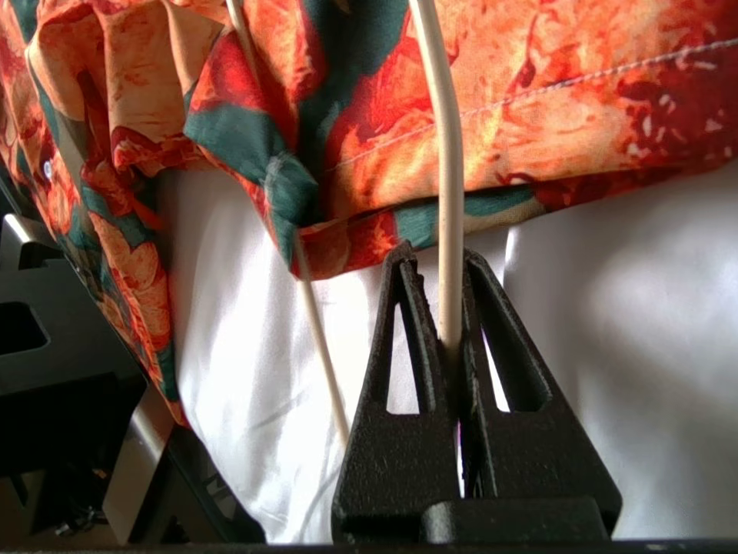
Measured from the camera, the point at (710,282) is 10 centimeters away.
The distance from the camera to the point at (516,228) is 12 centimeters.
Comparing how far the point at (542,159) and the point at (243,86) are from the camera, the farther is the point at (243,86).
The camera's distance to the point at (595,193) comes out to 10 centimeters.
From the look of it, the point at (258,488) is 28 centimeters from the camera.
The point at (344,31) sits 14 centimeters from the camera.
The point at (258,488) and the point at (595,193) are 25 centimeters apart.
